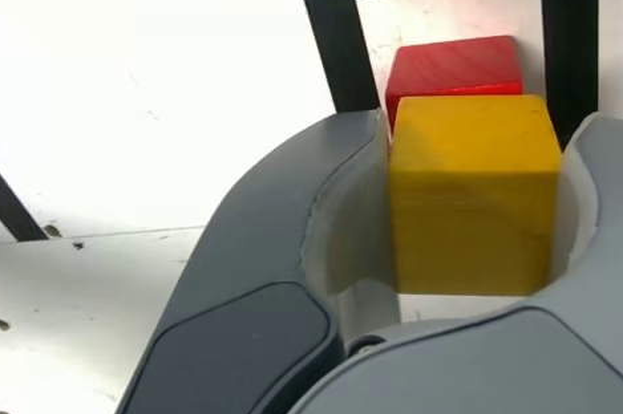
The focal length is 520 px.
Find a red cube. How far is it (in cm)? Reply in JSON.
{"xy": [465, 67], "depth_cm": 16.2}
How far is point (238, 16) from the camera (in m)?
0.19
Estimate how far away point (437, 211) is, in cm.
11.7
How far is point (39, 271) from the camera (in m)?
0.28
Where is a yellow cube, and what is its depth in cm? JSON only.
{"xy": [474, 159], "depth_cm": 11.5}
